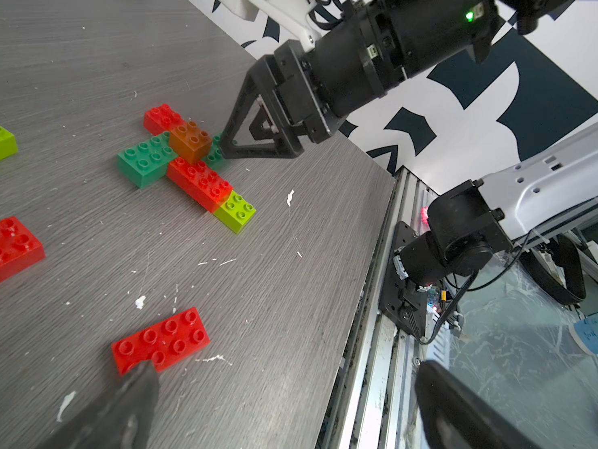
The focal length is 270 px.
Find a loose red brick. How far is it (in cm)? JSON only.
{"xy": [162, 339], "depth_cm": 20.7}
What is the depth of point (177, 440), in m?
0.195
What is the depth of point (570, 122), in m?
0.517
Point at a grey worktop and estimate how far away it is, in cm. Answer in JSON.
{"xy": [54, 53], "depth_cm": 34.2}
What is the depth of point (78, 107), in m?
0.313
